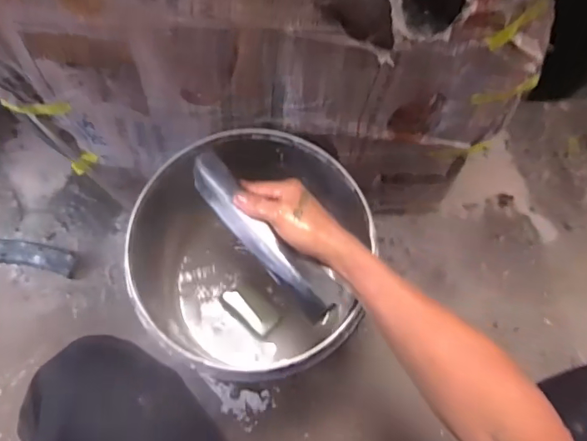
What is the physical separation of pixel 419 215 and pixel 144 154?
21.30 inches

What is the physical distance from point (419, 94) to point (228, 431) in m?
0.620

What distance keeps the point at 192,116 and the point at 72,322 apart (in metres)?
0.510

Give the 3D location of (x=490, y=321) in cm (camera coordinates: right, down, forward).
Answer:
(36.3, 18.7, 92.9)

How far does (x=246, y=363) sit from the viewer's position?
0.809 meters

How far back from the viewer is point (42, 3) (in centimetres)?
46.9

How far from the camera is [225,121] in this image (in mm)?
633

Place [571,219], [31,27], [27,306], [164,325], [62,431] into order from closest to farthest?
[31,27], [62,431], [164,325], [27,306], [571,219]

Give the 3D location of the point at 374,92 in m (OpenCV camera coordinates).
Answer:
(0.096, -0.153, 0.608)

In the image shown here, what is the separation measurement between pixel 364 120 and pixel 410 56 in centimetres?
12.8

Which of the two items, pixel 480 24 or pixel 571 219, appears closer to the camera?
pixel 480 24

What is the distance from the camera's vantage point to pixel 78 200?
97.8 centimetres

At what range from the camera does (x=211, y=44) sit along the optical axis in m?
0.524

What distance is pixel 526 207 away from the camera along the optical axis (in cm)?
100.8

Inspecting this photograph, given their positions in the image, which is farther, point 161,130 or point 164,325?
point 164,325

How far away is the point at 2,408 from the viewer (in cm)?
82.9

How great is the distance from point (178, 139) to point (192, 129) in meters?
0.041

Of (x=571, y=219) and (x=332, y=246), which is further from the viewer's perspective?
(x=571, y=219)

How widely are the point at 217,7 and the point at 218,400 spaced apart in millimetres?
637

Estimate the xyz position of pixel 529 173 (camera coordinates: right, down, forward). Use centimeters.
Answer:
(48.6, -9.4, 106.0)

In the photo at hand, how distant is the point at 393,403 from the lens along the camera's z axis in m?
0.857

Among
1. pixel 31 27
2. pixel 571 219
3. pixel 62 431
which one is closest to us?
pixel 31 27

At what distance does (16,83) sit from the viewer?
0.569 metres
